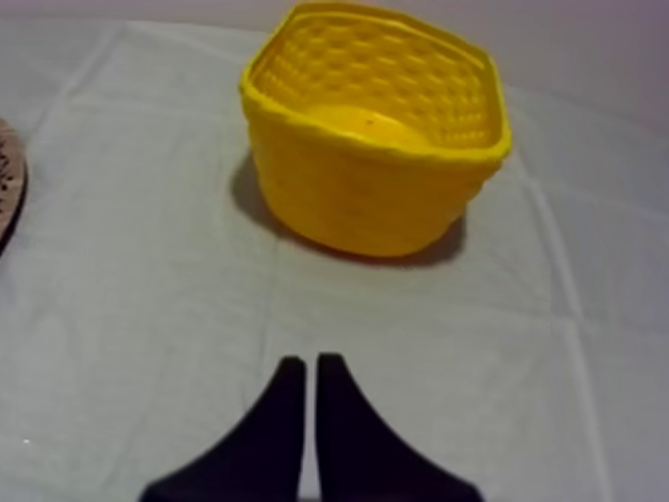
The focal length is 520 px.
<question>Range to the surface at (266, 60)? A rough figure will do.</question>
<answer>35 cm</answer>
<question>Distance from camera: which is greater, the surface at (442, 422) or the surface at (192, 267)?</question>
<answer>the surface at (192, 267)</answer>
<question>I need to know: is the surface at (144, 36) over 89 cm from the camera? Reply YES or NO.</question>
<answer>NO</answer>
